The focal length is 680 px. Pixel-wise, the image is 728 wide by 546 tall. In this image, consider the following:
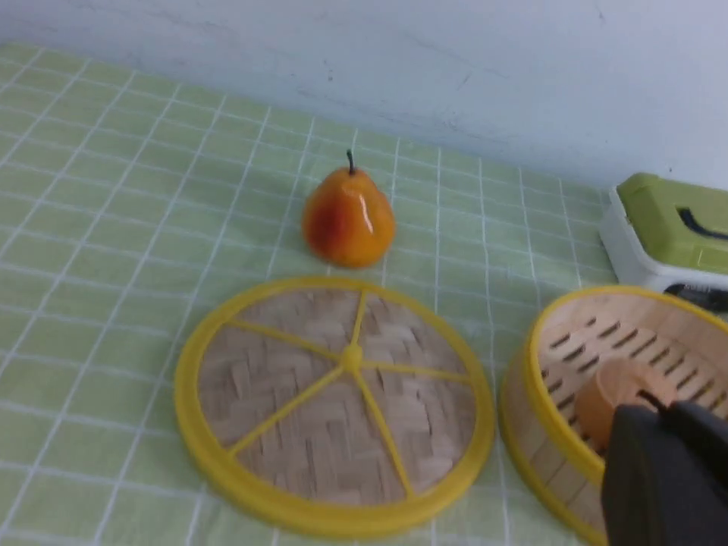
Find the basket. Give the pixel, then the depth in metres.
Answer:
[561,424], 0.424 metres

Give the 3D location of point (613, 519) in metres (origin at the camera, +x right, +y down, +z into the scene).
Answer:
(0.040, 0.040, 0.109)

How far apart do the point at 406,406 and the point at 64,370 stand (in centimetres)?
22.2

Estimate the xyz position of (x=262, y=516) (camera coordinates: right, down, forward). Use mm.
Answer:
(-58, 140, 396)

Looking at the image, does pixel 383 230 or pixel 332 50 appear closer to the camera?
pixel 383 230

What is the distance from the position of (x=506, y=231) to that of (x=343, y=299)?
229 millimetres

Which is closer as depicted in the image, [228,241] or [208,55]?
[228,241]

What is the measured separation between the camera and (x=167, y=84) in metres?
0.73

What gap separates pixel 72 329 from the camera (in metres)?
0.47

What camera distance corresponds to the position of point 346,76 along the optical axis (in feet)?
2.41

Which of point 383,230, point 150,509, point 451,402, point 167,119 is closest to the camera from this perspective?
point 150,509

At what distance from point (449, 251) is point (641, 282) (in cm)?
17.3

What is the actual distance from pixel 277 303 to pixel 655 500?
42.9cm

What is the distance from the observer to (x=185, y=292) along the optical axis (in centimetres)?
52.1

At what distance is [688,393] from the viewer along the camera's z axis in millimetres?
527

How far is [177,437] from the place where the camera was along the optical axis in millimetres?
431

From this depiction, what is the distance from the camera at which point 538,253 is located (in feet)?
2.17

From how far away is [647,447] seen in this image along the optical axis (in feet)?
0.32
